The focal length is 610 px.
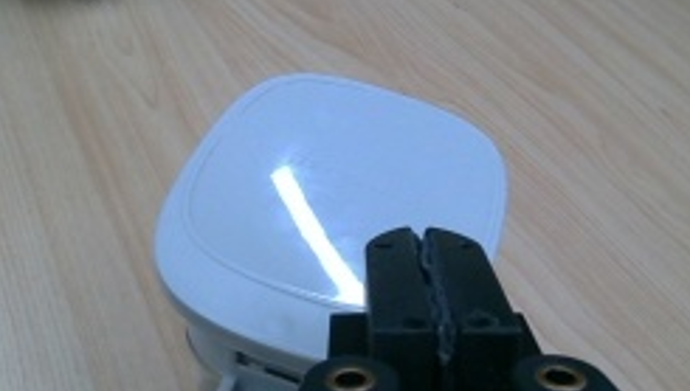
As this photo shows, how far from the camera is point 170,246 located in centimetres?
13.3

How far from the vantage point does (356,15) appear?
42.2 centimetres

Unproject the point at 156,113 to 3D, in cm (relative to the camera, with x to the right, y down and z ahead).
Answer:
(-9.8, -4.2, 32.7)

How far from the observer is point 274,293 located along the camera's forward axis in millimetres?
130

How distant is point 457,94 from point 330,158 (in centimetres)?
24.1

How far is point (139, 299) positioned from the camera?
0.822 feet

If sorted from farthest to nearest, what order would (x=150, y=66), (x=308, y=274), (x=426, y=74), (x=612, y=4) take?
1. (x=612, y=4)
2. (x=426, y=74)
3. (x=150, y=66)
4. (x=308, y=274)

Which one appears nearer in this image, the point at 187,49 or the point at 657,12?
the point at 187,49

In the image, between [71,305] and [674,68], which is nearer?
[71,305]

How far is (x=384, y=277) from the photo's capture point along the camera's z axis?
3.66 inches

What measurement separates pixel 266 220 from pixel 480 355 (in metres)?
0.076

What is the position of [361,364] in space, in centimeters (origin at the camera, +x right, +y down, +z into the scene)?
(0.2, 2.0, 7.2)

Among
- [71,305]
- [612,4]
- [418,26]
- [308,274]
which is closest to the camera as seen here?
[308,274]

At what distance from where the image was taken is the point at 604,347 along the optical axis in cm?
26.5

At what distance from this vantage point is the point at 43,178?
0.286m

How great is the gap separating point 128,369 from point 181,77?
0.180 metres

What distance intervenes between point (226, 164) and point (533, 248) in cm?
19.6

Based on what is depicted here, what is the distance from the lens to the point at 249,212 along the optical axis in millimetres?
142

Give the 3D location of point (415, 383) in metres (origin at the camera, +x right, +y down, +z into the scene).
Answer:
(0.009, 0.025, 0.078)

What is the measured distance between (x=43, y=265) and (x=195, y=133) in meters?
0.102

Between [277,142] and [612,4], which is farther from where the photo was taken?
[612,4]

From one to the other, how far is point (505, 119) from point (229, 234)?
0.269 meters

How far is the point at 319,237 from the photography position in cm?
14.1
